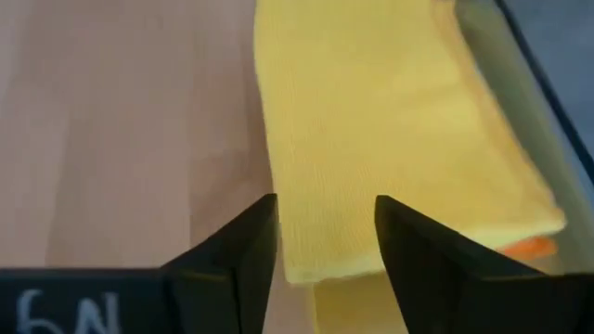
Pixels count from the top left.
checking depth order, pixel x=44, y=264 or pixel x=487, y=172 nearer the camera?
[a] pixel x=44, y=264
[b] pixel x=487, y=172
b

What's the z-distance of pixel x=277, y=295 from the camera?
[a] 0.110 meters
[b] 0.031 meters
[c] 0.059 meters
[d] 0.207 meters
d

distance from camera to pixel x=158, y=142?
[a] 0.355 meters
[b] 0.529 meters
[c] 0.159 meters
[d] 0.238 meters
d

